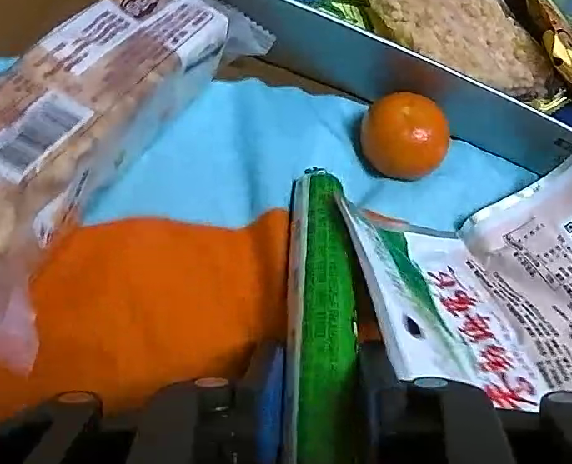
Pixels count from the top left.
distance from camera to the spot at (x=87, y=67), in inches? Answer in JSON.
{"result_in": 6.2}
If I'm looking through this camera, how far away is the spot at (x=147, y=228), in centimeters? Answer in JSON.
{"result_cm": 16.6}
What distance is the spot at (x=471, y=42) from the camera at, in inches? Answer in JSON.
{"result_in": 10.2}
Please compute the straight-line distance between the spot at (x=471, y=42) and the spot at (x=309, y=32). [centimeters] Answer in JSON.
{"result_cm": 8.3}
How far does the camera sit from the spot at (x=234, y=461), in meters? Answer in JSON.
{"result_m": 0.100}
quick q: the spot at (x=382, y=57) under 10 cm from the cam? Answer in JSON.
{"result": false}
